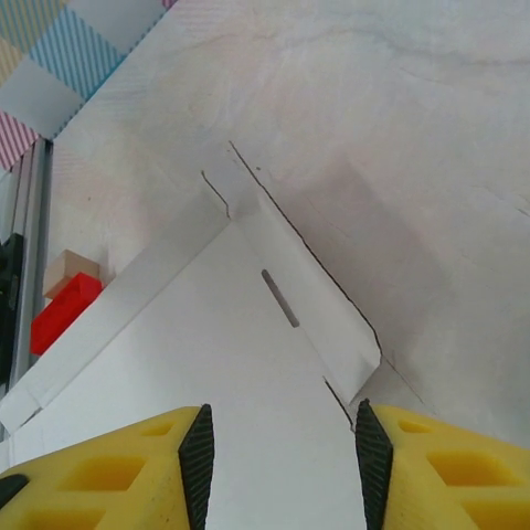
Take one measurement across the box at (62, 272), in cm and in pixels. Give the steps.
Physical span ≈ 3.9 cm
Edge pixels: (43, 281), (89, 260)
Span in pixels = √((89 − 43)² + (281 − 260)²) = 51 px
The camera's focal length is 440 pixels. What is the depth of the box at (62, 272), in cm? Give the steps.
Depth = focal length × physical span ÷ span in pixels = 440 × 3.9 ÷ 51 = 33.6 cm
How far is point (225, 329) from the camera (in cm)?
24.3
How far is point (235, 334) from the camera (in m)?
0.238
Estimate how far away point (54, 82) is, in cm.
59.8
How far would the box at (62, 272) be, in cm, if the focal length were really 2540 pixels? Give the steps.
Depth = focal length × physical span ÷ span in pixels = 2540 × 3.9 ÷ 51 = 194.2 cm
